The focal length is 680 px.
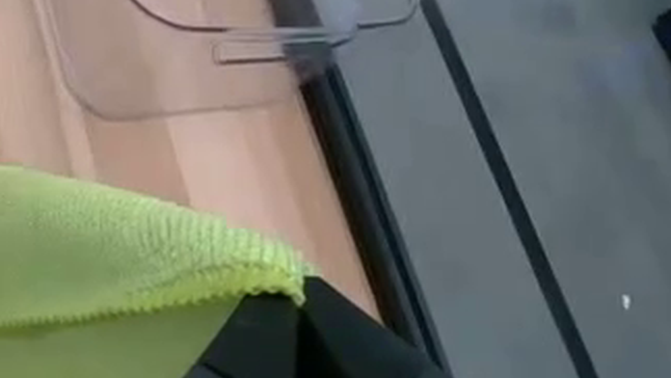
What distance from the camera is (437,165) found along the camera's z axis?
1.769 m

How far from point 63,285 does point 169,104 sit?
0.256m

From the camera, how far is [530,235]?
1878mm

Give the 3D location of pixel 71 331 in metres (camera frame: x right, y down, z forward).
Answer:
(-0.054, 0.029, 0.131)

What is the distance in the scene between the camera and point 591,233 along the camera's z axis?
202.8 centimetres

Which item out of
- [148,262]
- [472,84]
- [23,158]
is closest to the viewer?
[148,262]

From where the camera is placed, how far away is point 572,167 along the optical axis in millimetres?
2089

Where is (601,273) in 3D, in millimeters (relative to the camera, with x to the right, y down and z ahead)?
(716, 233, 1989)

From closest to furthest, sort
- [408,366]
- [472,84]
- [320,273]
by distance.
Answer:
1. [408,366]
2. [320,273]
3. [472,84]

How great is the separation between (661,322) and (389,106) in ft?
3.371

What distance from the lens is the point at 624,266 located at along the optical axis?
2060mm

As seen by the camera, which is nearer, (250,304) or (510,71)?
(250,304)

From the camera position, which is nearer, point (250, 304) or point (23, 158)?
point (250, 304)

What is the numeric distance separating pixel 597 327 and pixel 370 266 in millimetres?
1665

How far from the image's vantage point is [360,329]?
85mm

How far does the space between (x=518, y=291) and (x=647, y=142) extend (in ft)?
2.943

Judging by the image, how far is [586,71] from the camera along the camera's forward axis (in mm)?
2312

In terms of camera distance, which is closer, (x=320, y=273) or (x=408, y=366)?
(x=408, y=366)

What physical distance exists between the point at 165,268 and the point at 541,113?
6.883 ft

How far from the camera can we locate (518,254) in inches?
71.81

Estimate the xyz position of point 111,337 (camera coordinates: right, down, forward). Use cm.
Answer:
(-4.3, 2.8, 12.3)

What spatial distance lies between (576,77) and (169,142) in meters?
2.102

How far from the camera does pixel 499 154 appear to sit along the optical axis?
75.55 inches
